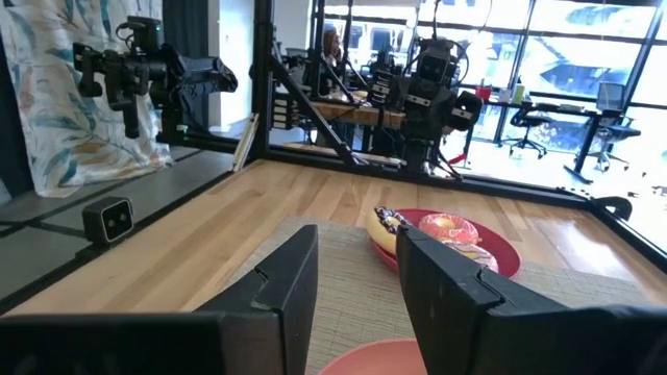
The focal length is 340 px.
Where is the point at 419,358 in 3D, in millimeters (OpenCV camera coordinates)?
(71, 139, 272)

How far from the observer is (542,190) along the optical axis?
0.731 metres

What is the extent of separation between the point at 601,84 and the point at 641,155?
0.823 meters

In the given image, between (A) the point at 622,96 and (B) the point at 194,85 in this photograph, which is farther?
(A) the point at 622,96

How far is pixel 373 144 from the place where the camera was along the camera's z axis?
1.761 meters

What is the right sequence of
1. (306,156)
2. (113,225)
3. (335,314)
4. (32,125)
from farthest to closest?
(32,125), (306,156), (113,225), (335,314)

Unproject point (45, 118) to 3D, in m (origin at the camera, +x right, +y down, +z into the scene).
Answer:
(-1.734, -0.420, 2.025)

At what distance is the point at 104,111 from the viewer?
234.0 cm

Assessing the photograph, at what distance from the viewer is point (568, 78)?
11.341ft

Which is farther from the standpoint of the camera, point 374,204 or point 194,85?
point 194,85

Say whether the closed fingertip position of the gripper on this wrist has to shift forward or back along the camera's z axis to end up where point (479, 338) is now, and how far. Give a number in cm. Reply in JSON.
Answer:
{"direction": "back", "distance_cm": 5.0}

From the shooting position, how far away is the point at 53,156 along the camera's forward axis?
6.893ft

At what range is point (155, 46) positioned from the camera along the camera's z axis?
745 millimetres

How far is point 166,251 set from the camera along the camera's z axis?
0.416m

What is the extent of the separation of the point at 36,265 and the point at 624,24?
4567mm

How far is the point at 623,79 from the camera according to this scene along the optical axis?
333.5 cm

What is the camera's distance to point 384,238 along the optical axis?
43.7 centimetres

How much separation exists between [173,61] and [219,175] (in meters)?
0.314

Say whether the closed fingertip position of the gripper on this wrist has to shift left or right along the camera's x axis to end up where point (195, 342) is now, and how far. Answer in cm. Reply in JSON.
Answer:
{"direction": "left", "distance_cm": 2.4}

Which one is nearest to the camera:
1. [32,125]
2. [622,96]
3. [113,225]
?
[113,225]

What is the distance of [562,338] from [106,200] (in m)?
0.479

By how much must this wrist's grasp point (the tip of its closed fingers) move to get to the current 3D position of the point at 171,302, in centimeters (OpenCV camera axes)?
(-17.0, 9.6, 22.5)

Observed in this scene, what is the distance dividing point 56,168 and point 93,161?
22.2cm

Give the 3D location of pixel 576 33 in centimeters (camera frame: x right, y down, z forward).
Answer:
(244.5, -153.5, 334.1)

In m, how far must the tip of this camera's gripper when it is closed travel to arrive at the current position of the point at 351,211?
0.469

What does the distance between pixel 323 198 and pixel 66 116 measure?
7.519ft

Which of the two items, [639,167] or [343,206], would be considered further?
[639,167]
